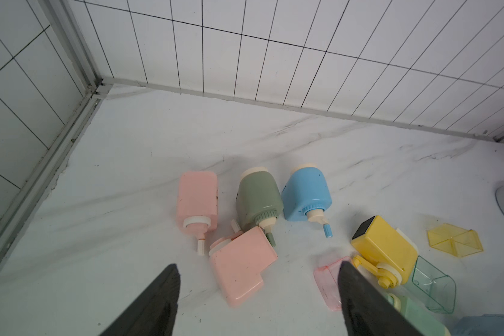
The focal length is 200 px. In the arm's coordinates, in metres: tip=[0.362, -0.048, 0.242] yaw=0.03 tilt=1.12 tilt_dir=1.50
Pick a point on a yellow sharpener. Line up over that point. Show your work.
Yellow sharpener: at (388, 250)
Going straight down, the gripper lands at: (216, 302)
Error right in the picture: about 0.250 m
Error up in the picture: about 0.060 m
Picture right, in the arm's axes = (cos(yaw), sin(yaw)) = (cos(0.03), sin(0.03)) = (1.000, 0.030)
Picture up, in the arm's axes = (-sin(yaw), cos(yaw)) = (-0.030, 1.000)
Move = error right * picture right + error up * picture up = 0.250 * (1.000, 0.030) + 0.060 * (-0.030, 1.000) = (0.248, 0.068) m
Target = tip + move = (0.362, -0.048) + (0.248, 0.068) = (0.610, 0.020) m
Length of the move = sqrt(0.248^2 + 0.068^2) = 0.257 m
Already lined up (within 0.02 m)? 0.257 >= 0.02, so no
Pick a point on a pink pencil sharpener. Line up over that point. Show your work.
Pink pencil sharpener: at (197, 208)
Going straight down, the gripper lands at: (216, 302)
Error right in the picture: about -0.037 m
Error up in the picture: about 0.088 m
Picture right, in the arm's axes = (cos(yaw), sin(yaw)) = (cos(0.03), sin(0.03)) = (1.000, 0.030)
Picture up, in the arm's axes = (-sin(yaw), cos(yaw)) = (-0.030, 1.000)
Move = error right * picture right + error up * picture up = -0.037 * (1.000, 0.030) + 0.088 * (-0.030, 1.000) = (-0.040, 0.087) m
Target = tip + move = (0.362, -0.048) + (-0.040, 0.087) = (0.322, 0.039) m
Length of the move = sqrt((-0.040)^2 + 0.087^2) = 0.096 m
Already lined up (within 0.02 m)? 0.096 >= 0.02, so no
